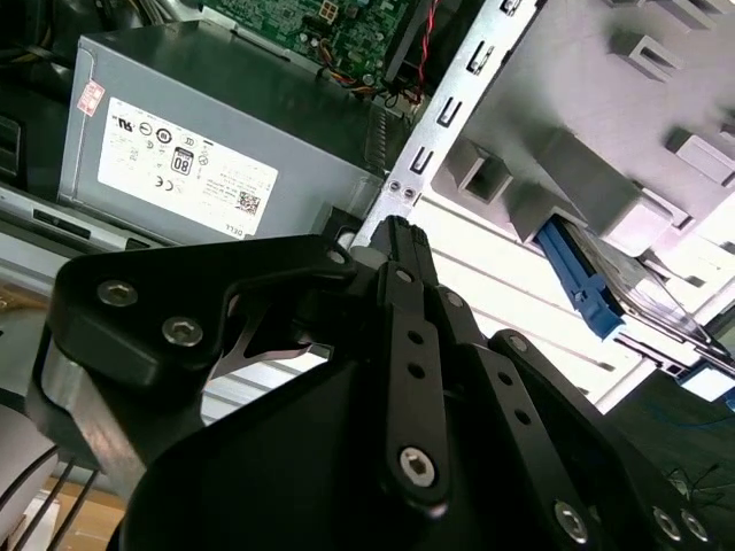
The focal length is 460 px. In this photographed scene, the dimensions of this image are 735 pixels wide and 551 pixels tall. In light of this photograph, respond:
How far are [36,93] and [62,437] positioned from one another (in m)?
0.351

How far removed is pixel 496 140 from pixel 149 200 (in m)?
0.252

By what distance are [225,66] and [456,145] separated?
0.184m

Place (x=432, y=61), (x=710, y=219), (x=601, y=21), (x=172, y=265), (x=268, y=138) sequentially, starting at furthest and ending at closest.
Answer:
(x=710, y=219) → (x=601, y=21) → (x=268, y=138) → (x=432, y=61) → (x=172, y=265)

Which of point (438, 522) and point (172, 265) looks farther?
point (172, 265)

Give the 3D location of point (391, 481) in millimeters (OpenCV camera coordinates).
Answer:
(3, 28, 60)

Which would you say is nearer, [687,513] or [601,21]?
[687,513]

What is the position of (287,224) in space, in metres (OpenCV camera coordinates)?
(-0.038, -0.024, 0.222)

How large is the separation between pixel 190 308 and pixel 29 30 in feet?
1.126

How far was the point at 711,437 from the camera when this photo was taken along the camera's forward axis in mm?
1691

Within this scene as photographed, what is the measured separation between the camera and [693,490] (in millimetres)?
1869

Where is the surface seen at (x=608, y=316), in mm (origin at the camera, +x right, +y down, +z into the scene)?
(132, 24, 246)

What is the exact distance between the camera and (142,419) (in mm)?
70

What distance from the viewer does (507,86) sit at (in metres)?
0.329

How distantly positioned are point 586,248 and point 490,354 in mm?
239

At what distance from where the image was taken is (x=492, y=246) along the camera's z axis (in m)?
0.404

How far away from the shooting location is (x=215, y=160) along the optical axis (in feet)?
0.677

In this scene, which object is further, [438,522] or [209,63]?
[209,63]

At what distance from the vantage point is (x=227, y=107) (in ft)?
0.637

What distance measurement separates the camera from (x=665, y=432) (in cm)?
168.4

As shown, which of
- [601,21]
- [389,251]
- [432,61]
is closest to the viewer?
[389,251]

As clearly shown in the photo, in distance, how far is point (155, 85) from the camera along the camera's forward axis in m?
0.190

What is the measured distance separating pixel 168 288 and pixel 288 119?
0.504 feet
